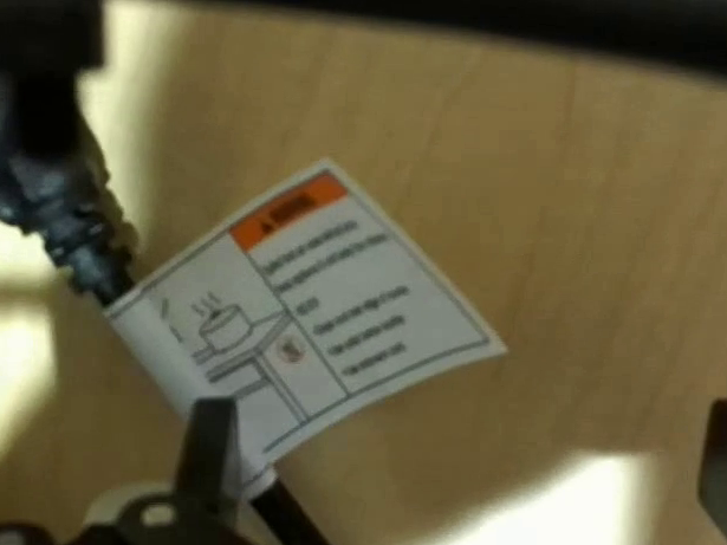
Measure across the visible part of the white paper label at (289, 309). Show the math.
Physical span ~ 4.4 cm
Edge pixels: (226, 219), (359, 409)
Span in the image = sqrt((359 - 226)**2 + (409 - 219)**2) = 232 px
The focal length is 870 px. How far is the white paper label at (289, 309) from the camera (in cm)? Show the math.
Depth = focal length * physical span / span in the image = 870 * 4.4 / 232 = 16.5 cm
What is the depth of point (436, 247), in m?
0.169
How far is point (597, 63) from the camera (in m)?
0.160
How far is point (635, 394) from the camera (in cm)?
17.4
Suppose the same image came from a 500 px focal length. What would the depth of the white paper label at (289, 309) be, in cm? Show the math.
Depth = focal length * physical span / span in the image = 500 * 4.4 / 232 = 9.5 cm
